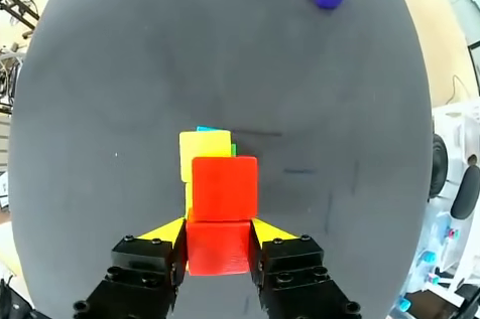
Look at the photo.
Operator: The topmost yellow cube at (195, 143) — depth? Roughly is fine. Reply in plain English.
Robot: It's 126 millimeters away.
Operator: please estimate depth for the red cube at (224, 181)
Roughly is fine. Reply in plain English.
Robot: It's roughly 96 millimeters from the lens.
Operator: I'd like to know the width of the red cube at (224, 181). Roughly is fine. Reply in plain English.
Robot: 29 millimeters or so.
